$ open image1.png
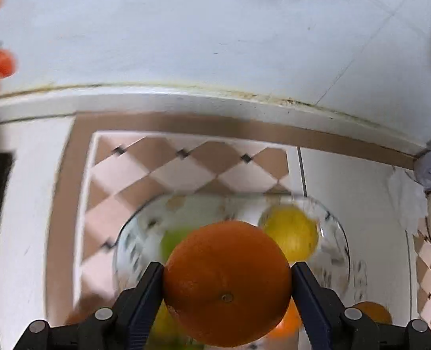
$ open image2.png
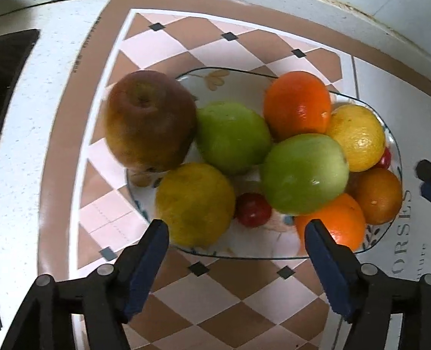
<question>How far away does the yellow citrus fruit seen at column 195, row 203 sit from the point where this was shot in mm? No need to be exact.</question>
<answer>140 mm.</answer>
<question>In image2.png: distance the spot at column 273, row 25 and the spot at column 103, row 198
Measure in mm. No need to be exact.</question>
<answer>Roughly 265 mm in a straight line.</answer>
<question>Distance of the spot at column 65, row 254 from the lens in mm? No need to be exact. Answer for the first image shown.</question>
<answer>Close to 231 mm.</answer>
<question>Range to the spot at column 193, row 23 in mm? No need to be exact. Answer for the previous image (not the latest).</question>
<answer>Its depth is about 208 mm.</answer>
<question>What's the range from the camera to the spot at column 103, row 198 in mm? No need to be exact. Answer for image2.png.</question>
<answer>194 mm.</answer>
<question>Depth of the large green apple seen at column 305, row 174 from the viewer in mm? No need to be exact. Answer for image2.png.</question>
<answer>Roughly 129 mm.</answer>
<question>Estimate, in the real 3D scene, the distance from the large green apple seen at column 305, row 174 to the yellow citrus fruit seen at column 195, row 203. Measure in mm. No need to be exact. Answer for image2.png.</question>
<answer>Best guess: 67 mm.</answer>
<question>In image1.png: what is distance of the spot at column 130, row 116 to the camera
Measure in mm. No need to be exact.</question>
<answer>The spot at column 130, row 116 sits about 314 mm away.</answer>
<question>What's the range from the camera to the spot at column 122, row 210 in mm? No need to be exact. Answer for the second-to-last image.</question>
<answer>It's roughly 265 mm from the lens.</answer>
